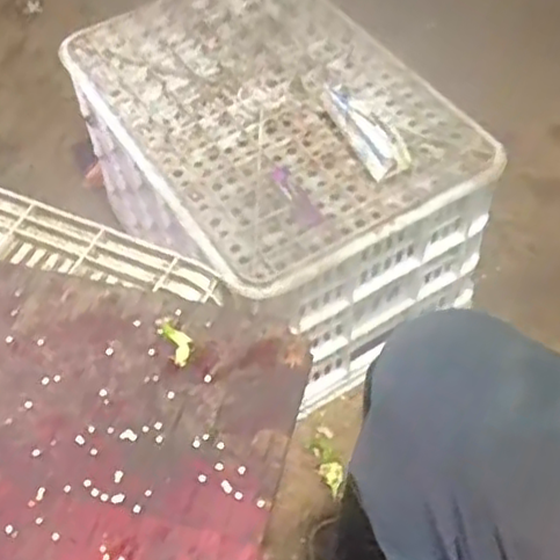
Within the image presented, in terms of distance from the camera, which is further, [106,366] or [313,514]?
[313,514]

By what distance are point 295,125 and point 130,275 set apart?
274mm

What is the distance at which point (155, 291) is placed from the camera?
64.4 cm

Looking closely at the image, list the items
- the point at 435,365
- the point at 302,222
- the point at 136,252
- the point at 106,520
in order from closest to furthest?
the point at 435,365 → the point at 106,520 → the point at 136,252 → the point at 302,222

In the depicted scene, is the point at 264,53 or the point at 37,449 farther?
the point at 264,53

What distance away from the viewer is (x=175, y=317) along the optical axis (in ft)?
1.994

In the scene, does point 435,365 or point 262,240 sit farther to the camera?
point 262,240

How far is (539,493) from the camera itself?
425 millimetres

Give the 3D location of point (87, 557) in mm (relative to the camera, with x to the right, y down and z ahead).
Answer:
(-129, 186, 506)

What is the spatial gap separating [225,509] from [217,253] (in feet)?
0.952

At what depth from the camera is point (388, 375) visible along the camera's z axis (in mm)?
455

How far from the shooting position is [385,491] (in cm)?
46.1

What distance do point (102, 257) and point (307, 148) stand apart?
259 millimetres

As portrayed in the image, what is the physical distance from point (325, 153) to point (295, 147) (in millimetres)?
34

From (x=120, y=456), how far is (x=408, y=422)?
219mm

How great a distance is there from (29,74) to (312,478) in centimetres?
82.7

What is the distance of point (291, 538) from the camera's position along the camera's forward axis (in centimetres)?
83.2

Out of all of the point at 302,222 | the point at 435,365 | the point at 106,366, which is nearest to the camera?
the point at 435,365

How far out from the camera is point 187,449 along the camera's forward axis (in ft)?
1.793

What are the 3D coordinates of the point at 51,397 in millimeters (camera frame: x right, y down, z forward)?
(-174, 89, 573)

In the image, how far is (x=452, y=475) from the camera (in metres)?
0.437

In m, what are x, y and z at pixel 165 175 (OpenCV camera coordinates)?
(-0.122, -0.111, 0.797)

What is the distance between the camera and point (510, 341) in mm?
452
